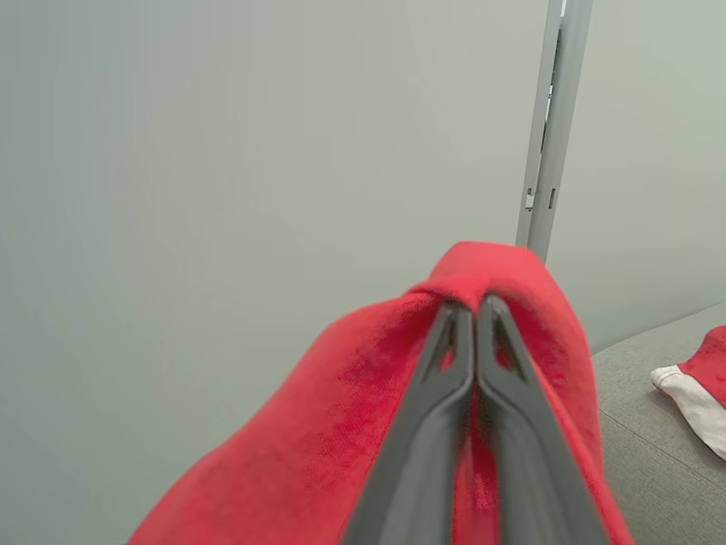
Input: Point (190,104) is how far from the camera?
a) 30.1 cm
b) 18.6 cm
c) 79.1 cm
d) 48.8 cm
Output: d) 48.8 cm
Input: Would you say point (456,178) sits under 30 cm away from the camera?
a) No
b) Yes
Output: a) No
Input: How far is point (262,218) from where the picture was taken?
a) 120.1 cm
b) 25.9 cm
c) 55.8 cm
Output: c) 55.8 cm
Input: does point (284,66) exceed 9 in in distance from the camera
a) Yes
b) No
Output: a) Yes
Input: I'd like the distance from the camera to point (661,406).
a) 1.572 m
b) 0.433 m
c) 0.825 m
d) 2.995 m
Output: b) 0.433 m
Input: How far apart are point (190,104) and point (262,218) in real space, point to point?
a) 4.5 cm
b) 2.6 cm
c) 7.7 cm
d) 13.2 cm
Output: d) 13.2 cm
